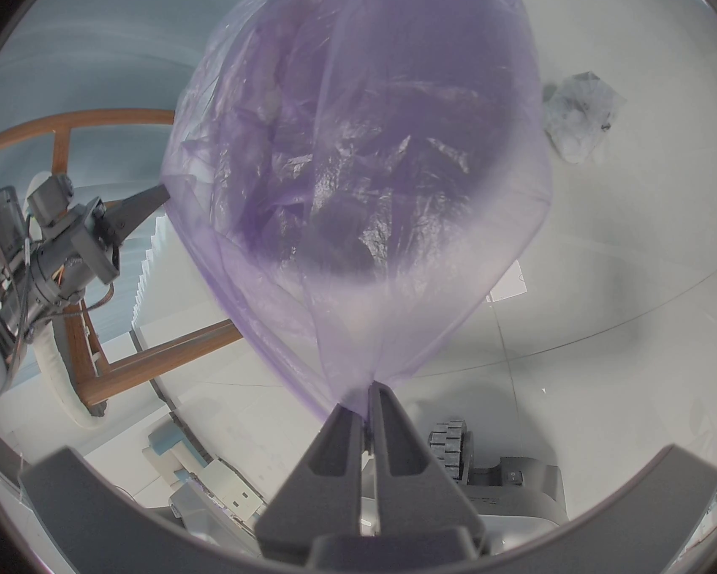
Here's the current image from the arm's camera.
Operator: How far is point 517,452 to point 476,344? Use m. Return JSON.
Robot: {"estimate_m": 0.308}
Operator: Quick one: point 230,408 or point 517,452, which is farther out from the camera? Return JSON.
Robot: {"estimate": "point 230,408"}
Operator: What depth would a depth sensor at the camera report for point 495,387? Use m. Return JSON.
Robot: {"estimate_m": 0.342}
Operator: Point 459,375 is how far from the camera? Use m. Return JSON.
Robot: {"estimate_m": 0.370}
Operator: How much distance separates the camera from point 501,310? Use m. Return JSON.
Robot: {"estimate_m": 0.303}
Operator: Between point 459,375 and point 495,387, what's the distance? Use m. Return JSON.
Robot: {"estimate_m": 0.074}
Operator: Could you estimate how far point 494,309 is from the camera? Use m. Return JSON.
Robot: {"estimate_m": 0.307}
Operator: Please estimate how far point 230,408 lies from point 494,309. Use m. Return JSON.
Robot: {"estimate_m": 1.223}
